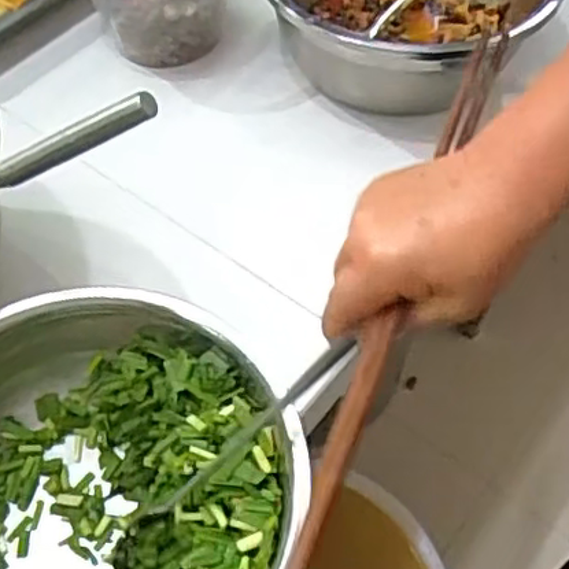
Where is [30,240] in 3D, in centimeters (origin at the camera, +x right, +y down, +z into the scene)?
(-20.7, -3.6, 62.9)

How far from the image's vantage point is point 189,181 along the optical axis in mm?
716

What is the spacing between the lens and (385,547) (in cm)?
94.0

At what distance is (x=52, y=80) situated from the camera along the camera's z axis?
2.512 feet

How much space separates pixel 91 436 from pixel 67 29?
17.02 inches

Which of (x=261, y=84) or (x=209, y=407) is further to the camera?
(x=261, y=84)

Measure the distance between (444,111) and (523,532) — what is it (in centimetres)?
87.4

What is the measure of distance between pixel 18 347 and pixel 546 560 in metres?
1.11

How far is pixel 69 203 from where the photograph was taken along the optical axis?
0.66 meters

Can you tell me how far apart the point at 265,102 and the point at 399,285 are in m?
0.42

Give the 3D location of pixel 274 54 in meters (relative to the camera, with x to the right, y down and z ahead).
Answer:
(-0.010, -0.229, 0.774)

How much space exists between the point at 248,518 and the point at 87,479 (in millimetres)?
133

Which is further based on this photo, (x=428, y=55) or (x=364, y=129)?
(x=364, y=129)

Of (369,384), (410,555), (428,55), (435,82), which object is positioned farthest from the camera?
(410,555)

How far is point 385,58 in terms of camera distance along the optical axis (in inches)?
25.36

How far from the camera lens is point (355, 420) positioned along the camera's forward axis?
1.152 ft

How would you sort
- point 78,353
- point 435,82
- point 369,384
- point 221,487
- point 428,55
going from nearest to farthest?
point 369,384 → point 221,487 → point 78,353 → point 428,55 → point 435,82

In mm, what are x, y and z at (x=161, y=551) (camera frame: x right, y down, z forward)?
(-74, 160, 468)

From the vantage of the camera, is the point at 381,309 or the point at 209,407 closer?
the point at 381,309

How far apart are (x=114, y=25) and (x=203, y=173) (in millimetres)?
175

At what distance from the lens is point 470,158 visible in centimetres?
38.3

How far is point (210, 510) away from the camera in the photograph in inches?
18.66

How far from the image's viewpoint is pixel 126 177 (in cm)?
69.0
